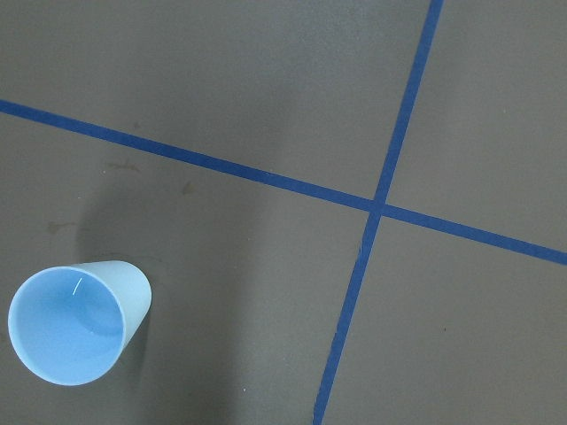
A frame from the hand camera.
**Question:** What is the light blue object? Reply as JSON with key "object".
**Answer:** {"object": "cup"}

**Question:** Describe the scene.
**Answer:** A light blue cup sits at the lower left of a plain grey surface, with its open end visible. Two dark blue lines cross on the surface to the right of center, and there are a few faint brownish marks near the left side.

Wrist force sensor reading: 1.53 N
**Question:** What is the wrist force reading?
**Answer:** 1.53 N

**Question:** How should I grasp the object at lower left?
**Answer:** Grip the cup gently by its rim or sides so it doesn't get crushed or tip over.

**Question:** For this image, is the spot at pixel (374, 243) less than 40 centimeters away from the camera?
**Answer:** Yes.

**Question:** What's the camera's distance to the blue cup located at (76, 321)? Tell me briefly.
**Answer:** About 31.8 centimeters from the camera.

